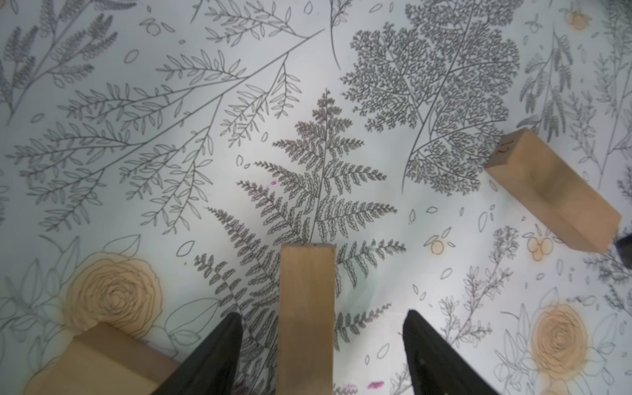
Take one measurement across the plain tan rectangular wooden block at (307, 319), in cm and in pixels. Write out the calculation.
Real size ≈ 2.5 cm
Endpoints: (279, 318), (334, 320)
Apparent size = √((334 − 279)² + (320 − 318)²) = 55 px
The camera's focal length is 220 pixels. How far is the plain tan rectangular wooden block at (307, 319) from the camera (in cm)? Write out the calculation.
Depth = focal length × real size / apparent size = 220 × 2.5 / 55 = 10.0 cm
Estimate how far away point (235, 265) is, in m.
0.107
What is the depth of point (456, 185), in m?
0.126
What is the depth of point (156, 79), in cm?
10.7
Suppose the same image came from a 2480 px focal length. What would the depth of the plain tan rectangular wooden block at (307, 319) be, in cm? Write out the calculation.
Depth = focal length × real size / apparent size = 2480 × 2.5 / 55 = 112.7 cm
